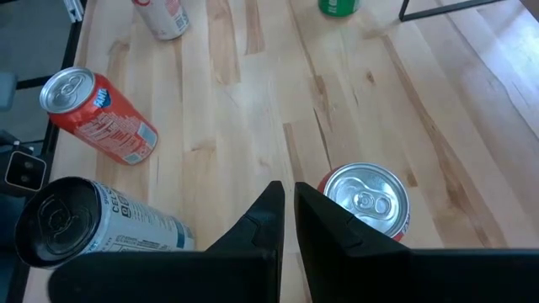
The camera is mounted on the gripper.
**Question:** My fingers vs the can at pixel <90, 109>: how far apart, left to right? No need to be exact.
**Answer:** Left: 18 cm

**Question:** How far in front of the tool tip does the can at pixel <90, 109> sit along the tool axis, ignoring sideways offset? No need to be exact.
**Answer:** About 16 cm

